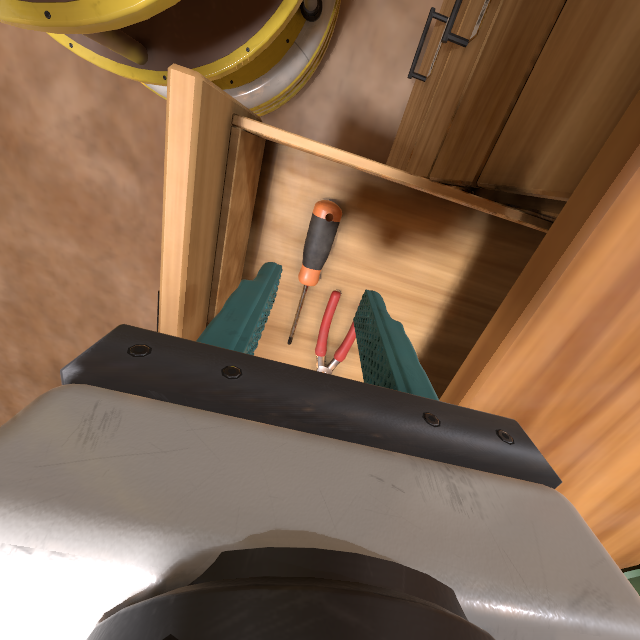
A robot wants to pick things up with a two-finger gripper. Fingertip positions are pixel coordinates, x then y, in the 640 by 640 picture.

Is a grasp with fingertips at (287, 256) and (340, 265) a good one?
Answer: Yes

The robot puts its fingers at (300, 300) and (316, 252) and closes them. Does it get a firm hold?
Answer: No

